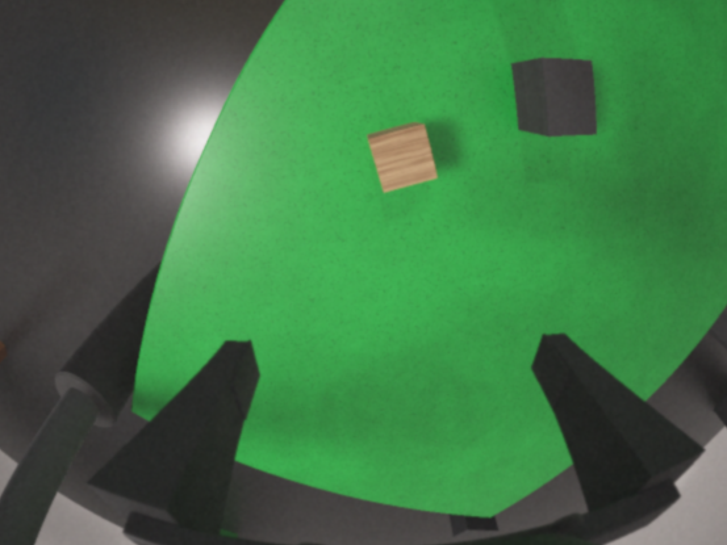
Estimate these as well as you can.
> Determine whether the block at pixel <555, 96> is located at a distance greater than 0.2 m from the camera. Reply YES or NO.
NO
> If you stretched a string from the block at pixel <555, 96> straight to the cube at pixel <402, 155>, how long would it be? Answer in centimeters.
~9.0 cm
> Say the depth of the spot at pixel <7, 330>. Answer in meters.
~1.075 m
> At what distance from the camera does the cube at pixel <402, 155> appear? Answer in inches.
~6.7 in
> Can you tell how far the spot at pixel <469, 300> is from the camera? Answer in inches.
~9.7 in
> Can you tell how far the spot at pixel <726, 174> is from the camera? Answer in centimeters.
~19.2 cm
